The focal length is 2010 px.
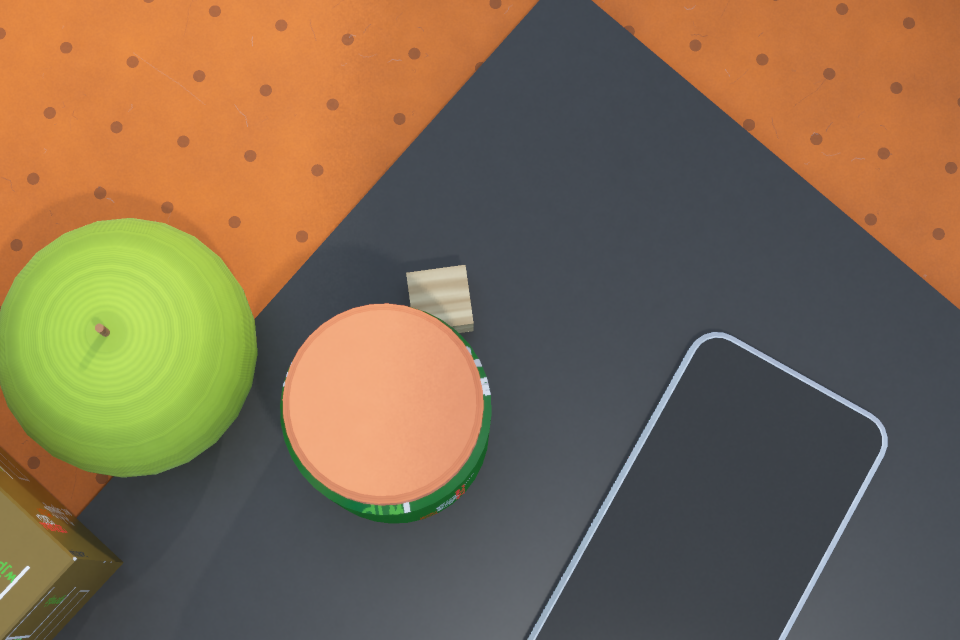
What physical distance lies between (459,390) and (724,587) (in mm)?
134

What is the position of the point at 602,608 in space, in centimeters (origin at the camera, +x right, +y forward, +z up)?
(3.9, 63.6, -9.1)

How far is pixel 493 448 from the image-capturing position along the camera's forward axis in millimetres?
651

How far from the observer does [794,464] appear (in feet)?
2.11

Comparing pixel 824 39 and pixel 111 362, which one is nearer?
pixel 111 362

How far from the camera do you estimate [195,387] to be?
590 millimetres

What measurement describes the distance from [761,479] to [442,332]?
14.0 cm

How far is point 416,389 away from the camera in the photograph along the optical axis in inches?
21.78

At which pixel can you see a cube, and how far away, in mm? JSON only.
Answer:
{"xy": [443, 295], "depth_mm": 638}

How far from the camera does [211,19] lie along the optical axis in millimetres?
672

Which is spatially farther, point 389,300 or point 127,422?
point 389,300

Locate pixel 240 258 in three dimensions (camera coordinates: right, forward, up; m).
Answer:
(-0.079, 0.661, 0.020)

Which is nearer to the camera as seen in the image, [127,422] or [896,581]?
[127,422]

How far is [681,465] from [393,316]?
0.13m

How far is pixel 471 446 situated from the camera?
55.3 centimetres

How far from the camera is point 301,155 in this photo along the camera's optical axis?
0.67m

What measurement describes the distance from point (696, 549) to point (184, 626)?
16.5 cm

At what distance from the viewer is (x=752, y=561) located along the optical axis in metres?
0.64
